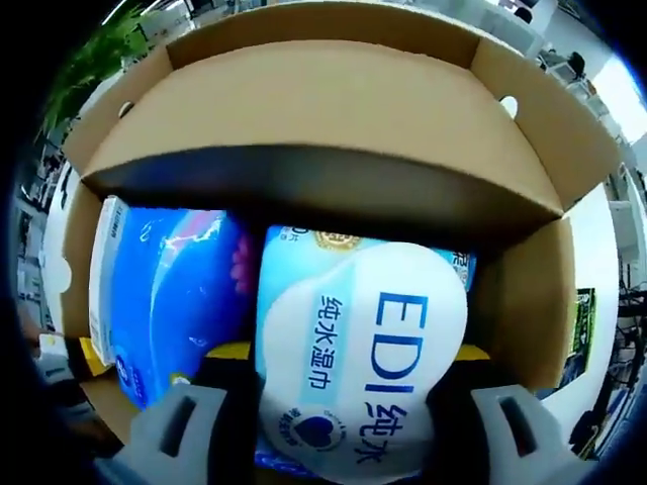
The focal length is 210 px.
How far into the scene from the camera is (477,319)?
0.090 meters

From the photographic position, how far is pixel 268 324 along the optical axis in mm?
72

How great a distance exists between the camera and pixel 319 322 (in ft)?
0.241

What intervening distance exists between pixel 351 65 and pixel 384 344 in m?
0.127

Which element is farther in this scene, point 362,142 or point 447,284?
point 447,284

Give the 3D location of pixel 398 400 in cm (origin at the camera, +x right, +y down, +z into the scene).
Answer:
(2.3, 5.9, 6.4)

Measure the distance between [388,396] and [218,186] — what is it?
0.105 meters

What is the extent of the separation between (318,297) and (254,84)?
0.313ft

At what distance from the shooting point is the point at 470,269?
0.083 m

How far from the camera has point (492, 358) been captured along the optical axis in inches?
2.79

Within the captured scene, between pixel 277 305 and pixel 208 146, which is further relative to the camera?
pixel 277 305

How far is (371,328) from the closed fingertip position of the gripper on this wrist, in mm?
62

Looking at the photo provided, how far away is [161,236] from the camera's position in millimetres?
81

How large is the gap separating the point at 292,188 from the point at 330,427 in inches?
3.64

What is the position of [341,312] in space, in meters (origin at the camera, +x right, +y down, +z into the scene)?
(0.001, 0.024, 0.074)

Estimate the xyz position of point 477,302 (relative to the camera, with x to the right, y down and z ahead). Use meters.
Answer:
(0.073, 0.029, 0.092)

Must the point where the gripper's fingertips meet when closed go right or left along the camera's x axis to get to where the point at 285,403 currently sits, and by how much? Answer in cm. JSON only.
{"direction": "left", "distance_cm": 3.2}

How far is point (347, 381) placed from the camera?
67 millimetres

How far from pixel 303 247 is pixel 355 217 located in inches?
0.94

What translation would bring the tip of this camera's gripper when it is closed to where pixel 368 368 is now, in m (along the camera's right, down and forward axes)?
(0.000, -0.012, -0.060)

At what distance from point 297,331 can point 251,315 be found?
3.6 centimetres

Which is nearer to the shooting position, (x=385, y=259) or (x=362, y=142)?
(x=362, y=142)

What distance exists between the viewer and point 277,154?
5.4cm

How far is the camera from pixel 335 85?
66mm
